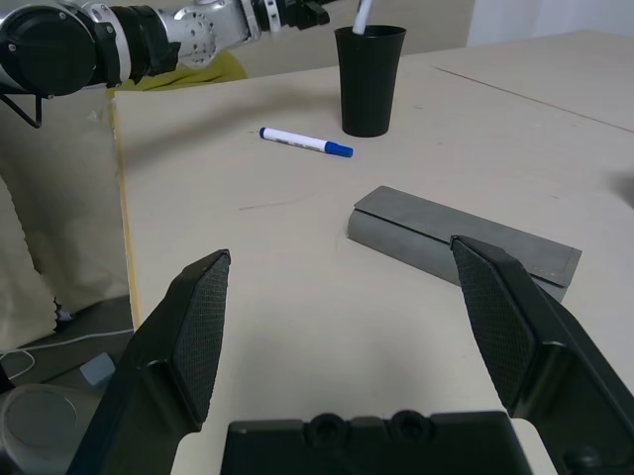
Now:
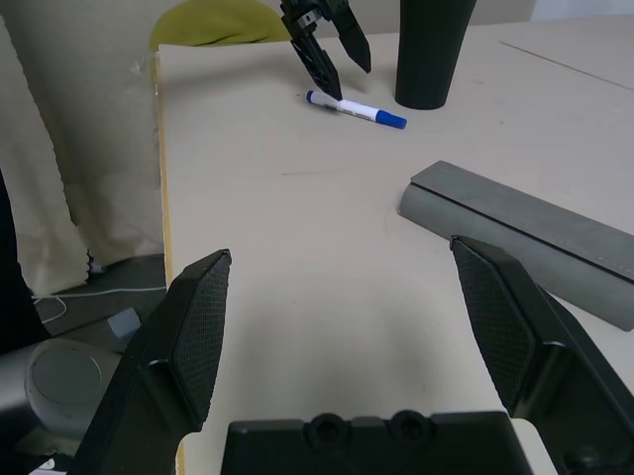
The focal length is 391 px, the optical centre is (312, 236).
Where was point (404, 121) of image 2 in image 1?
[351, 150]
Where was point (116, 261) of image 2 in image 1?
[85, 307]
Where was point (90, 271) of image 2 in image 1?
[58, 319]
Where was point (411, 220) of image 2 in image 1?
[360, 242]
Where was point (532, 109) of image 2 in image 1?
[466, 129]
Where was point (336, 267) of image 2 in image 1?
[292, 293]
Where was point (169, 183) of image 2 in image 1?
[131, 227]
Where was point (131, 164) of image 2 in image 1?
[94, 207]
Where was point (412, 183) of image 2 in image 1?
[356, 209]
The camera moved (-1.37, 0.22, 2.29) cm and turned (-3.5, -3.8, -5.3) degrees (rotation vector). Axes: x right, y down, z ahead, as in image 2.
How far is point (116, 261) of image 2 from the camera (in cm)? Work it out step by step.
Match in image 1: (85, 307)
Lens distortion: small
With the camera's turn undone = (85, 307) rotated by (3.5, 3.8, 5.3) degrees = (116, 261)
Shift in x = 116 - 116 = 0 px, too small to triangulate
Estimated depth ≈ 123.6 cm
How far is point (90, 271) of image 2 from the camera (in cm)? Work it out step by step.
Match in image 1: (58, 319)
Lens distortion: small
With the camera's turn undone = (58, 319) rotated by (3.5, 3.8, 5.3) degrees = (90, 270)
Shift in y = 270 - 271 = -1 px, too small to triangulate
Estimated depth ≈ 117.3 cm
